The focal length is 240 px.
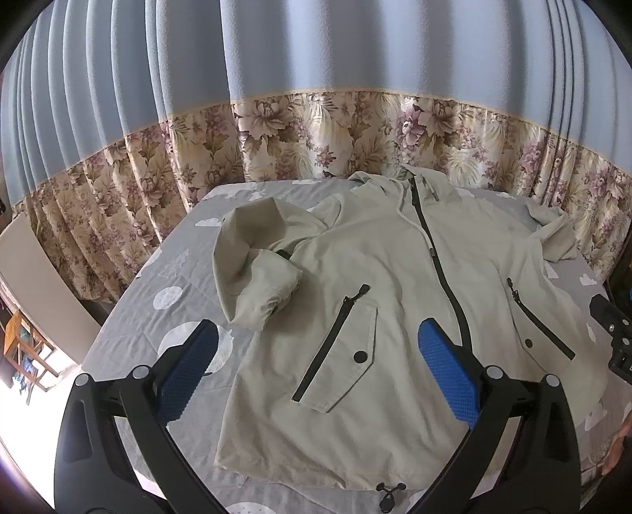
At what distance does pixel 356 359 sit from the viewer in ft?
0.817

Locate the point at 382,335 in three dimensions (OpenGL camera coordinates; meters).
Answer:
(0.077, -0.094, -0.266)

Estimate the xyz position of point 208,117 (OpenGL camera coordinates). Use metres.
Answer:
(-0.323, 0.410, -0.601)

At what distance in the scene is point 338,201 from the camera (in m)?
0.486

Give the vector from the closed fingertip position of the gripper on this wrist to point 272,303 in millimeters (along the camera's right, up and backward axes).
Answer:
(-47, -18, -128)

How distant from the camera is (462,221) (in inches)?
17.21

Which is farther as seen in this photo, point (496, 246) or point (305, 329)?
point (496, 246)

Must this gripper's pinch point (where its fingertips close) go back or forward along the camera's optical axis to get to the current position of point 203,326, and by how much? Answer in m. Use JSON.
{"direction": "back", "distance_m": 0.034}

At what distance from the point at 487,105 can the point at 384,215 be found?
0.474 meters

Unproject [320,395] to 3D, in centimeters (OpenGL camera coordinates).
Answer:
(0.5, -14.6, -22.2)

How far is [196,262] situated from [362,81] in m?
0.605

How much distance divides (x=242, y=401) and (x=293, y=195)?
0.476 m

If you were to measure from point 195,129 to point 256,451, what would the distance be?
28.76 inches

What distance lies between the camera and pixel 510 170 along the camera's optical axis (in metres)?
0.606

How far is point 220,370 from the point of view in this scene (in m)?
0.255

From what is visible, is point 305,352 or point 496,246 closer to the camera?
point 305,352

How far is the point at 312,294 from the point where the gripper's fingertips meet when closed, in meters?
0.196

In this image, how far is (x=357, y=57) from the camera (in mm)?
475

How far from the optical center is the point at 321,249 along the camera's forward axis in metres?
0.383

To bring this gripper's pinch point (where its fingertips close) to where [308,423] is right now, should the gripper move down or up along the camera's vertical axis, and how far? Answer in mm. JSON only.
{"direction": "down", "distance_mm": 131}

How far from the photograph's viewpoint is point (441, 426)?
173mm

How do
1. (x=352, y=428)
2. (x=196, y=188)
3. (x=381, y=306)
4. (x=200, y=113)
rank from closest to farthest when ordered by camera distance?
(x=352, y=428)
(x=381, y=306)
(x=200, y=113)
(x=196, y=188)

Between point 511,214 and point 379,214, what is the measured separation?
375mm

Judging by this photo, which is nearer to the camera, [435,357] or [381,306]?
[435,357]

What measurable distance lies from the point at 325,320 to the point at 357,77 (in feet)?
1.956

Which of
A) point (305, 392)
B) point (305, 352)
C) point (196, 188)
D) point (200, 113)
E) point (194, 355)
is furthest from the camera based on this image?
point (196, 188)

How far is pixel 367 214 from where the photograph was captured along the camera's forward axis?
1.522 feet
